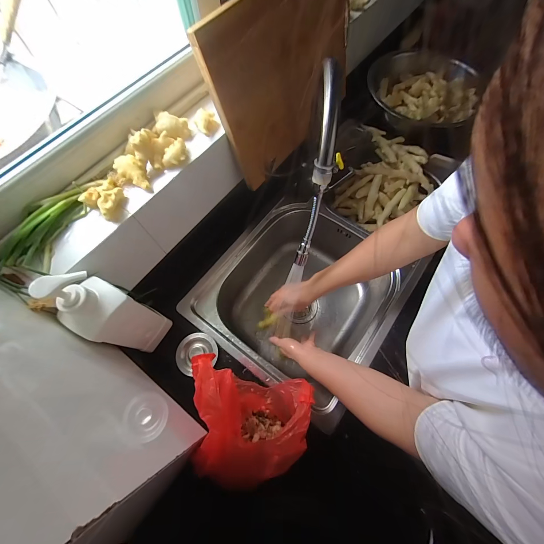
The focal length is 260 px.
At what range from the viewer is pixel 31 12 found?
63.5cm

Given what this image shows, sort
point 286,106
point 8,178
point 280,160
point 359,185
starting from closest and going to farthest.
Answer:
point 8,178 < point 286,106 < point 280,160 < point 359,185

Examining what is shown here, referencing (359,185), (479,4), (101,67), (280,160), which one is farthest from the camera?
(479,4)

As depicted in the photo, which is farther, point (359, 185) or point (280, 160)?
point (359, 185)

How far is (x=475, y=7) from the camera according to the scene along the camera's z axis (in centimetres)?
101.8

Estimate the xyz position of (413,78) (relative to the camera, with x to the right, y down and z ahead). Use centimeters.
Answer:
(44.0, -60.1, 80.5)

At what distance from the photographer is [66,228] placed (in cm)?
40.5

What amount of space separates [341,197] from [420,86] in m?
0.41

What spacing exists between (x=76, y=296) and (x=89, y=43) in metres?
0.91

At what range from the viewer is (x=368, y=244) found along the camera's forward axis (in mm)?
483

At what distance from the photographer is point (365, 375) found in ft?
1.40

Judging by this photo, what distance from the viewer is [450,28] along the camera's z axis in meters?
1.06

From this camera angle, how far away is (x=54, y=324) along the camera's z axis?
1.187ft

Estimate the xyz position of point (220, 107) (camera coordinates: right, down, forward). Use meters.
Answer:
(-0.088, -0.280, 0.440)

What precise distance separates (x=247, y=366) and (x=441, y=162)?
2.460 ft

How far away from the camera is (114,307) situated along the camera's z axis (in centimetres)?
37.9

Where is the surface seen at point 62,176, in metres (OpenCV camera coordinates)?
(-0.336, -0.153, 0.416)

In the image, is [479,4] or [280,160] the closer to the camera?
[280,160]

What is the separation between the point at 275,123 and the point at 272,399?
552mm

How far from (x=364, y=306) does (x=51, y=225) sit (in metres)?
0.71

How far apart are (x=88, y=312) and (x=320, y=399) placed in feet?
1.45

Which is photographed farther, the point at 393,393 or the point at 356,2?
the point at 356,2

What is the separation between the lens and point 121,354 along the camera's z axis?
0.45 metres
